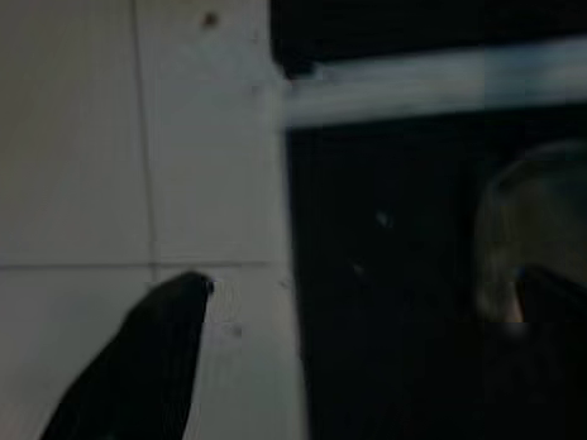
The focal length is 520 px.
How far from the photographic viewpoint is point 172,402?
0.283 feet

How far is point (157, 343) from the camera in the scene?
84mm

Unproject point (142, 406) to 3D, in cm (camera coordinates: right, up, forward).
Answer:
(-2.2, -2.7, 7.6)

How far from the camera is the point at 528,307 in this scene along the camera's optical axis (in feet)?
0.326

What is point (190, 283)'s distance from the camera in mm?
100

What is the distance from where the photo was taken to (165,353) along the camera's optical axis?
0.278 feet

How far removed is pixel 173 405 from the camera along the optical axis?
87mm

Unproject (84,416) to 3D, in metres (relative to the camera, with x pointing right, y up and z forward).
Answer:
(-0.027, -0.025, 0.068)

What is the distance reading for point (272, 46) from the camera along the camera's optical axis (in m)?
0.572

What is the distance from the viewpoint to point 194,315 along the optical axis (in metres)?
0.098

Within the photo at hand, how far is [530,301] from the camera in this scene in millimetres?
98
